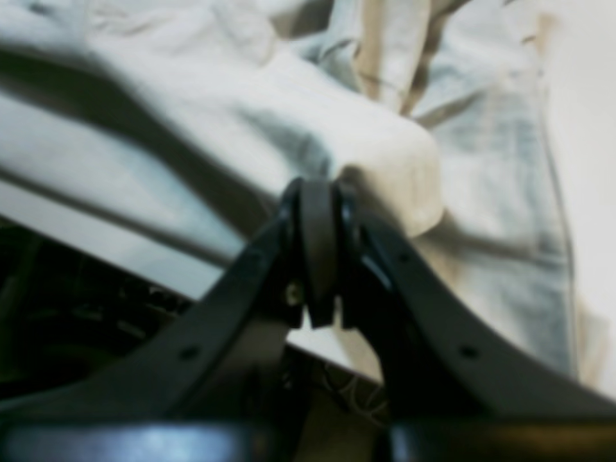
The surface at (572,168) and the surface at (555,51) are 7 centimeters apart.
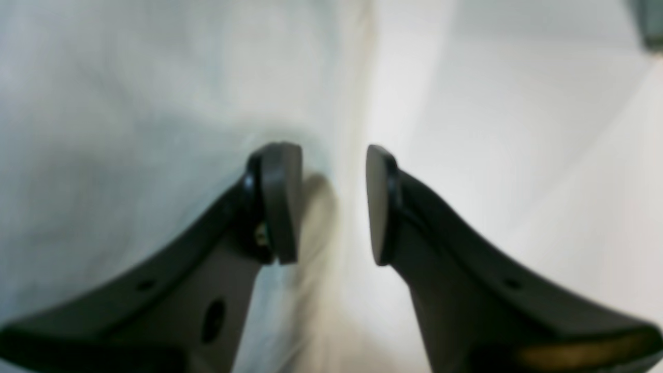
The surface at (406,139) and the surface at (149,70) are 13 centimeters apart.
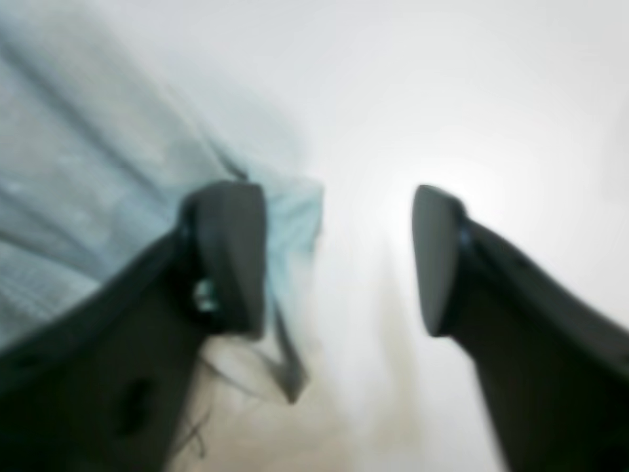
The surface at (616,245) and the surface at (599,91) are 10 centimeters apart.
